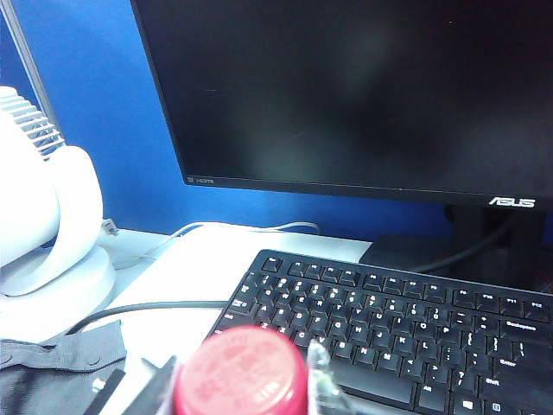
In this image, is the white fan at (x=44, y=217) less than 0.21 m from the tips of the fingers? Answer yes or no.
no
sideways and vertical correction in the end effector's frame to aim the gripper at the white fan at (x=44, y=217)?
left by 0.271 m, down by 0.167 m
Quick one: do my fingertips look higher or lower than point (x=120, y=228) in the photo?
lower
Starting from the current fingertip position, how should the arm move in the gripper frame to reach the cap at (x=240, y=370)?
left by 0.001 m, down by 0.001 m, back by 0.003 m
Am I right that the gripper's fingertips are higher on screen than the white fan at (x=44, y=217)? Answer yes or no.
no
